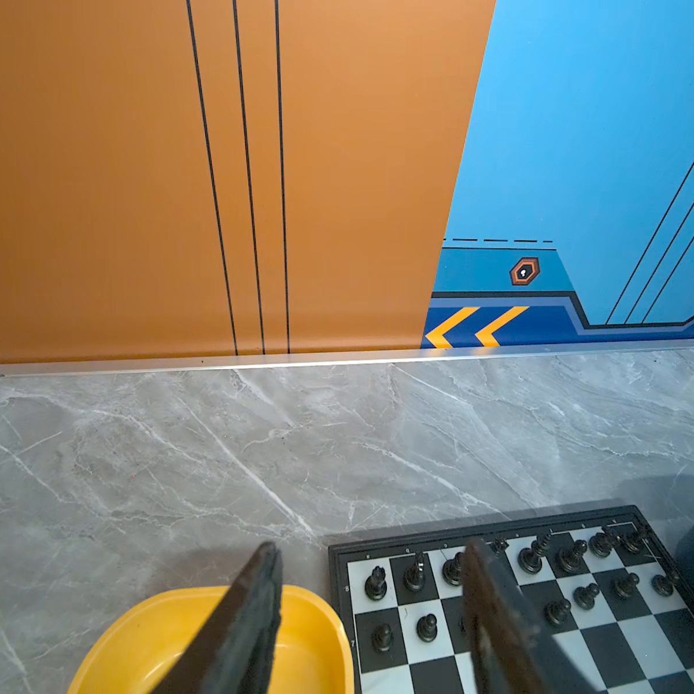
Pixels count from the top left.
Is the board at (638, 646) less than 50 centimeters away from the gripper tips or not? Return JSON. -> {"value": true}
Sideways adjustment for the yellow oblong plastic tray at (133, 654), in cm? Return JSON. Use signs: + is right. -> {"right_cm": -15.9}
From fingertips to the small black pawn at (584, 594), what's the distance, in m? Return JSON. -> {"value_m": 0.323}
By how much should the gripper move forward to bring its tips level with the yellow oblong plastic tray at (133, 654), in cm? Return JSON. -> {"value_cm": 8.6}
